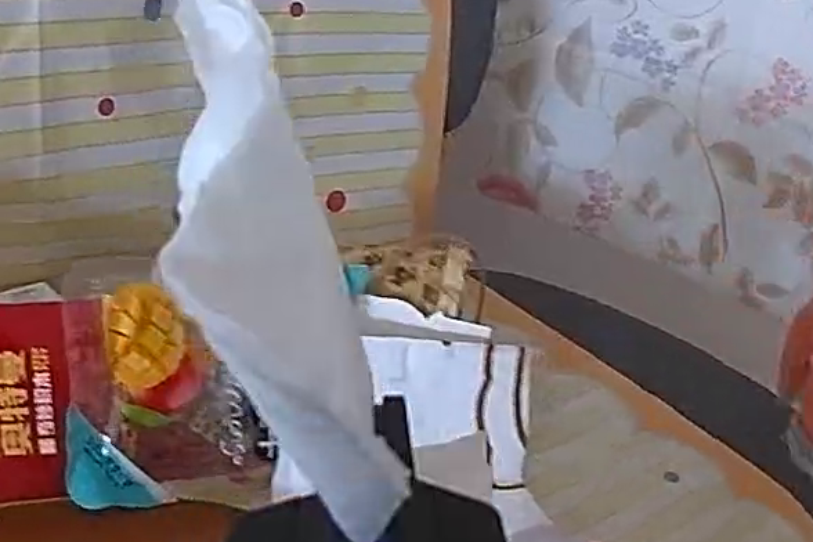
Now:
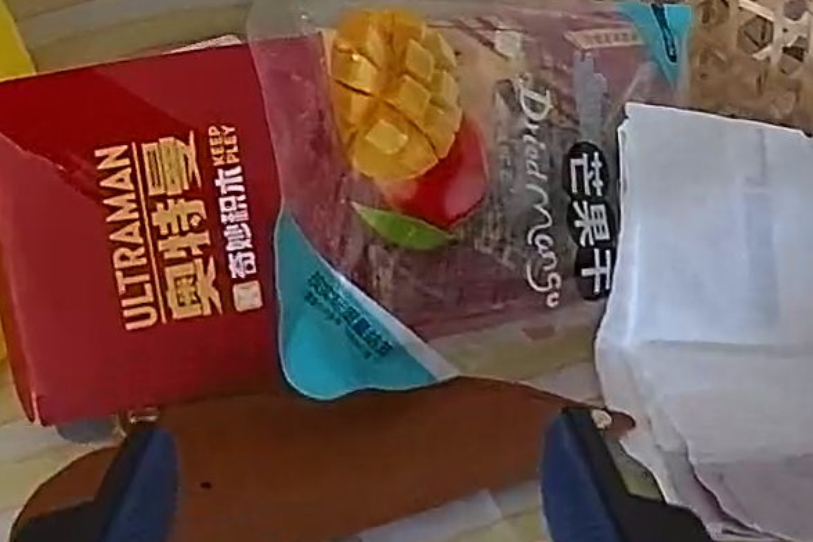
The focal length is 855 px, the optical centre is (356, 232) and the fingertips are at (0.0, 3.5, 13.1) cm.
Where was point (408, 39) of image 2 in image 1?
[155, 303]
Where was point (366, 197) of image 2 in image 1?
[121, 396]
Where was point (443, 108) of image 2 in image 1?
[172, 345]
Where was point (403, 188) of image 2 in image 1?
[142, 392]
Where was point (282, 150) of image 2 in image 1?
[74, 364]
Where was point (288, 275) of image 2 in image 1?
[73, 438]
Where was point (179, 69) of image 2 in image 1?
[17, 311]
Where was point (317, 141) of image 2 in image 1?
[95, 361]
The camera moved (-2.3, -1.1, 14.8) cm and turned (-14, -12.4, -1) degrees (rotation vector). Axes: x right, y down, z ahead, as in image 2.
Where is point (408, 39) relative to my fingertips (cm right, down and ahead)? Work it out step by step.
In image 1: (155, 303)
Lens distortion: too large to triangulate
Depth by eye ≈ 19.9 cm
Right of the camera = (x − centre x) × depth / focal length = (408 − 356) × 19.9 / 855 = 1.2 cm
Down from the camera = (y − centre y) × depth / focal length = (39 − 232) × 19.9 / 855 = -4.5 cm
Offset = (right, down, depth) − fingertips = (1.2, -4.5, 19.9) − (0.0, 3.5, 13.1) = (1.2, -8.0, 6.8) cm
Between the fingers? no
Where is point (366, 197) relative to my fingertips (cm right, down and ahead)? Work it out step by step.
In image 1: (121, 396)
Lens distortion: too large to triangulate
Depth by eye ≈ 19.4 cm
Right of the camera = (x − centre x) × depth / focal length = (366 − 356) × 19.4 / 855 = 0.2 cm
Down from the camera = (y − centre y) × depth / focal length = (197 − 232) × 19.4 / 855 = -0.8 cm
Offset = (right, down, depth) − fingertips = (0.2, -0.8, 19.4) − (0.0, 3.5, 13.1) = (0.2, -4.3, 6.3) cm
Between the fingers? no
